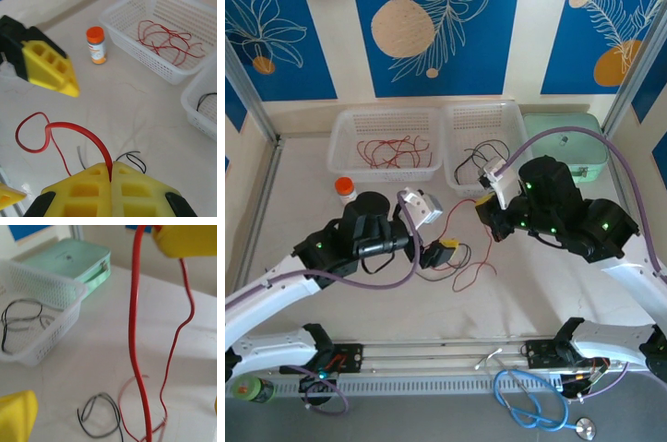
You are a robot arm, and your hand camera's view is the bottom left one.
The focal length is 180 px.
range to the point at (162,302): 22.5 inches
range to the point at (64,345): 18.8 inches
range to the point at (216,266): 22.5 inches
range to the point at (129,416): 14.0 inches
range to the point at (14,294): 24.2 inches
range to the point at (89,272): 21.8 inches
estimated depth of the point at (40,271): 20.6 inches
